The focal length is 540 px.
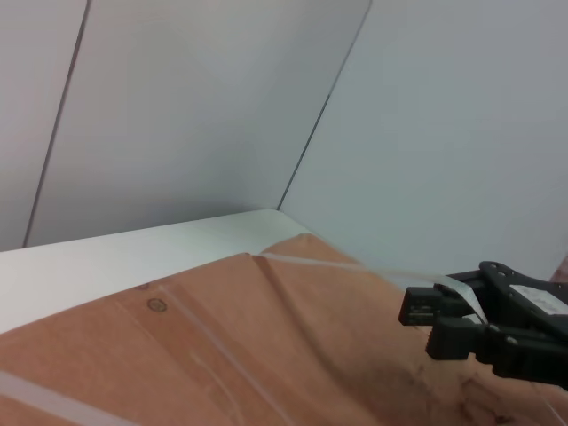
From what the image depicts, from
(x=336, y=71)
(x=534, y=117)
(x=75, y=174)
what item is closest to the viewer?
(x=75, y=174)

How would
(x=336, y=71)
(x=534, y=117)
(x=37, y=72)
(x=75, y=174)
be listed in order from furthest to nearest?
(x=336, y=71)
(x=534, y=117)
(x=75, y=174)
(x=37, y=72)

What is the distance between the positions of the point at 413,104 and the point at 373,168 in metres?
0.112

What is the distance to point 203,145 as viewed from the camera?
0.719 meters

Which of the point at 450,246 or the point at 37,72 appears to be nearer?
the point at 37,72

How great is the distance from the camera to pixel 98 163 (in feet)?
1.999

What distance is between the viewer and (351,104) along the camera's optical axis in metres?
0.851

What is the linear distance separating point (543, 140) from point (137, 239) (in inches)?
20.65

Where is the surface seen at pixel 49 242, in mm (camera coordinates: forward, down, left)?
(623, 31, 261)

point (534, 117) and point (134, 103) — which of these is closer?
point (134, 103)

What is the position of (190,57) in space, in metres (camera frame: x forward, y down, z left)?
(0.622, -0.181, 0.100)

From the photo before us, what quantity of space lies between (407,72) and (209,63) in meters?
0.310

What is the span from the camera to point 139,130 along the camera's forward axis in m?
0.627

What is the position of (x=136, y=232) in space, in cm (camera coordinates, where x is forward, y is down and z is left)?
(66.2, 2.0, 17.3)

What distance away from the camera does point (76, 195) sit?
61.3 centimetres

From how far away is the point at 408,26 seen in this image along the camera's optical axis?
787 millimetres

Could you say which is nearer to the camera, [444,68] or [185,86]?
[185,86]

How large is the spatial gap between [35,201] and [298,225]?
437mm

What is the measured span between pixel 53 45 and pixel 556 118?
58.7 cm

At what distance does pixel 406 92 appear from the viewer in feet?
2.615

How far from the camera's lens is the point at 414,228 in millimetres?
808

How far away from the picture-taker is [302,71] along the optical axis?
2.574 ft

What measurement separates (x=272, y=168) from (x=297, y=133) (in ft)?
0.223
